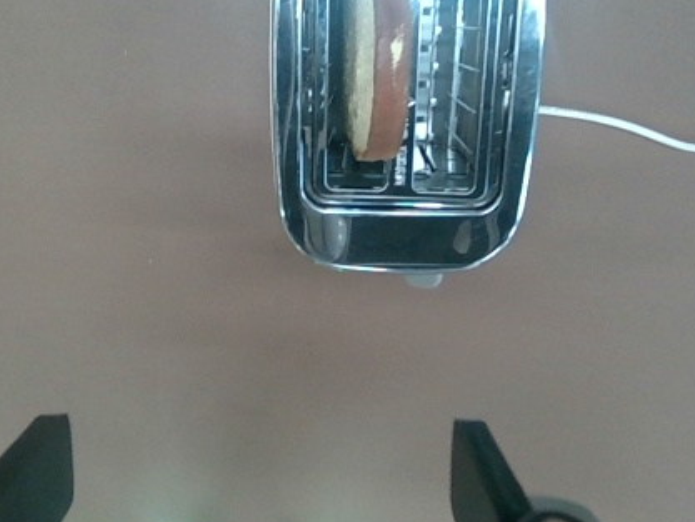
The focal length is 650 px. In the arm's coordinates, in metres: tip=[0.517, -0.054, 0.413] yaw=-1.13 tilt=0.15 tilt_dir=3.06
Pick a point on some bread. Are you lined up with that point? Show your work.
Bread: at (379, 25)
Spot straight below the gripper: (317, 205)
Error right in the picture ~ 0.034 m
Error up in the picture ~ 0.103 m
Picture right, in the arm's axes = (cos(yaw), sin(yaw)) = (cos(-1.13), sin(-1.13)) = (0.427, -0.904)
Picture up, in the arm's axes = (-sin(yaw), cos(yaw)) = (0.904, 0.427)
Move = error right * picture right + error up * picture up = 0.034 * (0.427, -0.904) + 0.103 * (0.904, 0.427) = (0.108, 0.013) m
Goal = tip + move = (0.517, -0.054) + (0.108, 0.013) = (0.625, -0.041) m
Distance to move = sqrt(0.108**2 + 0.013**2) = 0.109 m
Lined up (within 0.02 m)? 0.109 >= 0.02, so no
